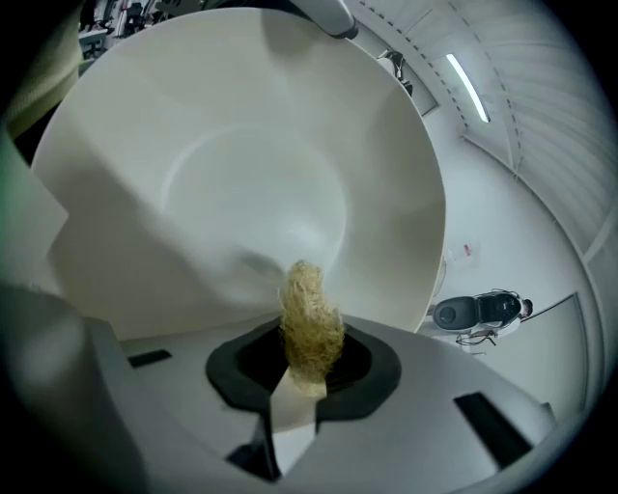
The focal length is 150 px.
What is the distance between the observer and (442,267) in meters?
1.79

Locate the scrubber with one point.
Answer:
(311, 323)

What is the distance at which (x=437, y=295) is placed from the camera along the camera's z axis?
5.523ft
